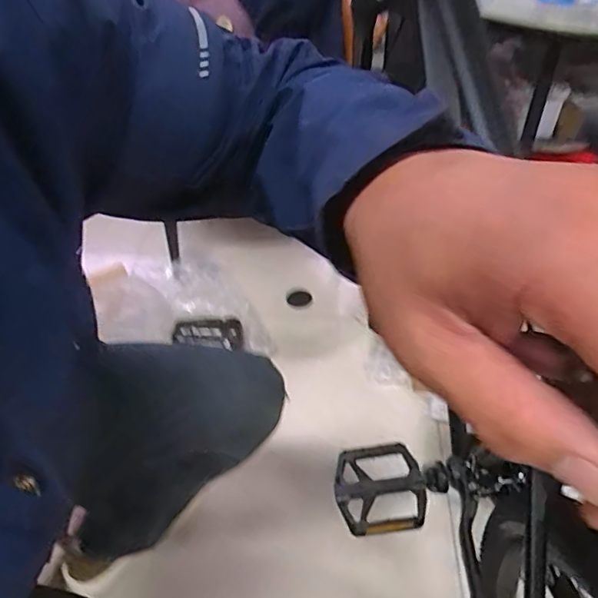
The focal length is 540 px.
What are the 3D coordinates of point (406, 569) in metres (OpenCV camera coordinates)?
(0.187, 0.472, 0.946)

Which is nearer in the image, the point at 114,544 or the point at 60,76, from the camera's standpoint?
the point at 60,76

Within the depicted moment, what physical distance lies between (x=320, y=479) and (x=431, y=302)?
0.962m

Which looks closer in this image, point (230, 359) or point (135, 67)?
point (135, 67)

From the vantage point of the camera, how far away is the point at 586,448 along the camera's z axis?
14.6 centimetres

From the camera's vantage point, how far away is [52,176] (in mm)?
276

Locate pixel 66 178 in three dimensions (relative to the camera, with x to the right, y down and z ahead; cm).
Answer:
(-12.2, -6.3, 28.5)

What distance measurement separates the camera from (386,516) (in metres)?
0.578

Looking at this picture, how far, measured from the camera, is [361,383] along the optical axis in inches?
49.45

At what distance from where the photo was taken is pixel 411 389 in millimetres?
1196

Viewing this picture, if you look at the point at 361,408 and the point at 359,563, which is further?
the point at 361,408

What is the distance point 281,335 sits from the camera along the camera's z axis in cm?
137.2

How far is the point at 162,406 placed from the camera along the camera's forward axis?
2.118 ft

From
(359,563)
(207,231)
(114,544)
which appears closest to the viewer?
(114,544)

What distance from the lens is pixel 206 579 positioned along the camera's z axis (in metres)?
0.920

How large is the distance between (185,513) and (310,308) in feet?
1.910

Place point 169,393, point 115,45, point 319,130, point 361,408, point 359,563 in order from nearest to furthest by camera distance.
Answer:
point 319,130, point 115,45, point 169,393, point 359,563, point 361,408

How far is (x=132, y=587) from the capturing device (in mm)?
899

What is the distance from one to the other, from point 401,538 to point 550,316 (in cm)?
95.0

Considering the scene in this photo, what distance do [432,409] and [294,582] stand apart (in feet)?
1.451

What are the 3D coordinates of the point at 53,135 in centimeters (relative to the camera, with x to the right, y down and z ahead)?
(-12.1, -8.0, 26.7)

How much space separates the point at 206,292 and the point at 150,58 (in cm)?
104.1

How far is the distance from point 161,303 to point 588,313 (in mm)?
1221
